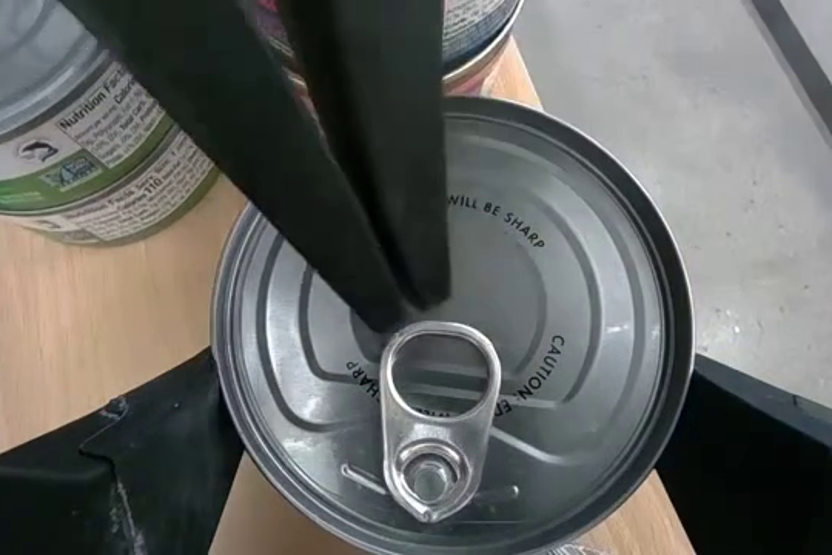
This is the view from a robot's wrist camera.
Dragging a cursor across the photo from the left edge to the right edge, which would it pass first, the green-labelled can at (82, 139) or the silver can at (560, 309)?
the green-labelled can

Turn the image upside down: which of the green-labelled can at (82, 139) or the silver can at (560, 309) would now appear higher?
the silver can

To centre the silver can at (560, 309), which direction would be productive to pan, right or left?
right

